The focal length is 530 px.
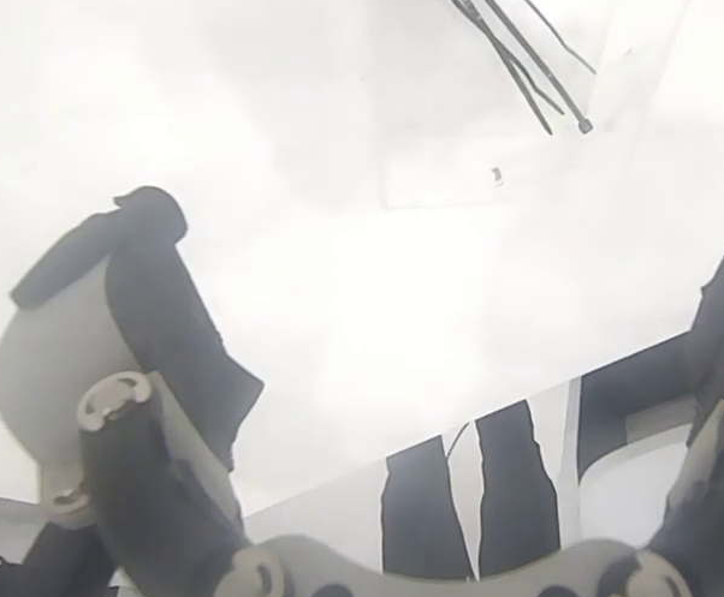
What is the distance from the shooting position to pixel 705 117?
0.207m

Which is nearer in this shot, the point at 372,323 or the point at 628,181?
the point at 628,181

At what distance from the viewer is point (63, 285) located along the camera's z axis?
0.338ft

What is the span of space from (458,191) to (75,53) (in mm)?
156

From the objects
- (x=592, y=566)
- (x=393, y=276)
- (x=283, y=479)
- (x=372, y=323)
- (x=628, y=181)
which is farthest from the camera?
(x=283, y=479)

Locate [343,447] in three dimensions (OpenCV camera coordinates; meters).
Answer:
(-0.008, 0.116, 0.457)

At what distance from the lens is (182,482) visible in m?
0.083

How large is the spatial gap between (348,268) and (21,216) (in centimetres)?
14.3

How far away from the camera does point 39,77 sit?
0.206 m

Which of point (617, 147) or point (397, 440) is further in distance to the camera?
point (397, 440)

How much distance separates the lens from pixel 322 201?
25.0cm

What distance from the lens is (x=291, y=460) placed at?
46.9 cm

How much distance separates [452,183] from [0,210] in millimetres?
194

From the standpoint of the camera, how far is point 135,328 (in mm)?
97

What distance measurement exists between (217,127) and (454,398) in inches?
10.49

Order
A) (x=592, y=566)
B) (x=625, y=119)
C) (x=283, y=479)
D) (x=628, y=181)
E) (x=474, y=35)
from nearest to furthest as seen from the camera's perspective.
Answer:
1. (x=592, y=566)
2. (x=474, y=35)
3. (x=625, y=119)
4. (x=628, y=181)
5. (x=283, y=479)

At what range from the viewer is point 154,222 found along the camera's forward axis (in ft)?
0.367

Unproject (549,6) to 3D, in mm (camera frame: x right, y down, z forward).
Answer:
(68, -106, 174)

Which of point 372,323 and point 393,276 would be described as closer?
point 393,276

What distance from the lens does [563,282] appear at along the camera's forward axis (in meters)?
0.298

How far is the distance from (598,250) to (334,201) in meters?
0.146

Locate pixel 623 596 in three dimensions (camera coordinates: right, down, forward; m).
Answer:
(0.029, 0.032, 0.059)

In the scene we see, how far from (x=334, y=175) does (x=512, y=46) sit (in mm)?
95
